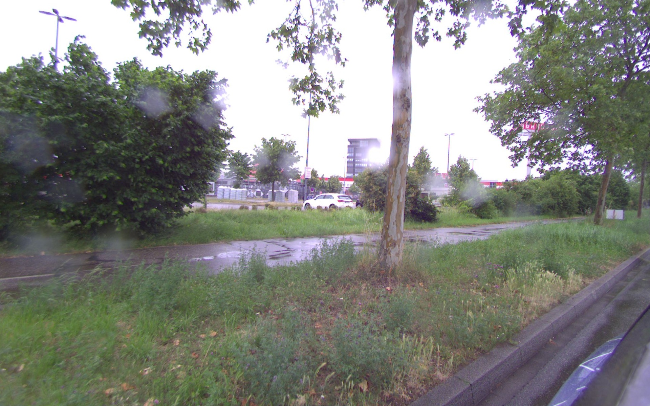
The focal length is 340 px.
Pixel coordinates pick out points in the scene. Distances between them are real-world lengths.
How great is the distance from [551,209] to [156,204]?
34.6 metres

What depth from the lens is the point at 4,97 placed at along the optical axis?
25.3 feet

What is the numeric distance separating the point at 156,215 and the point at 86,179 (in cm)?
168

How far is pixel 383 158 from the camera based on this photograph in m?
19.1

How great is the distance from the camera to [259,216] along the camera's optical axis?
15339 millimetres

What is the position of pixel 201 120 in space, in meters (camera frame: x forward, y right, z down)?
(9.54, -3.38, -2.16)

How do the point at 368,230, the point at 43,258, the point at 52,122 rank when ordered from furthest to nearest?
the point at 52,122, the point at 43,258, the point at 368,230

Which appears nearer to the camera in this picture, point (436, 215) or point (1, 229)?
point (1, 229)

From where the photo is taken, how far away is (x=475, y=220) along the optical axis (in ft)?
66.1

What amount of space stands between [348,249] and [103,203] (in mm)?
5995

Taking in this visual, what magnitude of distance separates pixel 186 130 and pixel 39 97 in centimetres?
307

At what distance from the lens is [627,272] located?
22.8 feet

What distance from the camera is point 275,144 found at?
123ft

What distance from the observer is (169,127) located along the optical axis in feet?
26.8

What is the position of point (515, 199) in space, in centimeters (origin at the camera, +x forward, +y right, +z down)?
(2787, 1618, 2)

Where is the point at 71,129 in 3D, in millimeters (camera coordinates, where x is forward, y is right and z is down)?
(7565, -5617, -1516)

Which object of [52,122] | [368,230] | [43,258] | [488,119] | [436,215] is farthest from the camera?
[436,215]

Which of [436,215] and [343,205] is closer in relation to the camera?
[436,215]

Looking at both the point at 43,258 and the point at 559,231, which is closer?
the point at 43,258

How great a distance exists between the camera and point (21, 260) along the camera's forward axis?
6398 millimetres

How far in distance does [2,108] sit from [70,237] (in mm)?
2951

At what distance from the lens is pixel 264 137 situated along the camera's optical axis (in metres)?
37.1

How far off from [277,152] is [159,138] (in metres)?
27.5
